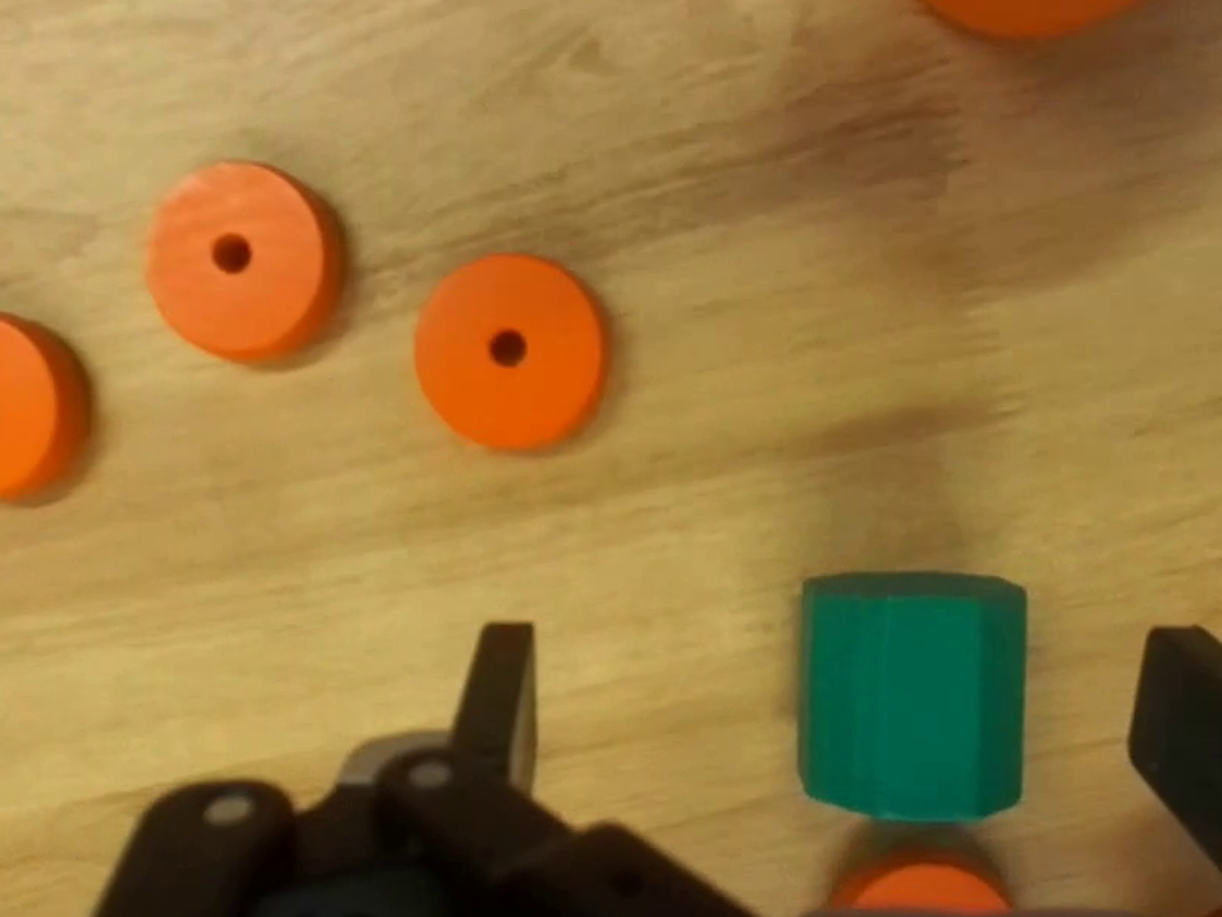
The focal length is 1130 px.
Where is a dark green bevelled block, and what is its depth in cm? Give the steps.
Location: (915, 638)
Endpoints: (800, 694), (1024, 699)
Size in pixels = √((1024 − 800)² + (699 − 694)²) = 224 px
Actual size ≈ 3.7 cm
Depth = focal length × actual size ÷ size in pixels = 1130 × 3.7 ÷ 224 = 18.7 cm
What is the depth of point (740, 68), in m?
0.216
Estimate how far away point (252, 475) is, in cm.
22.8
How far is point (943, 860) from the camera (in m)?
0.218
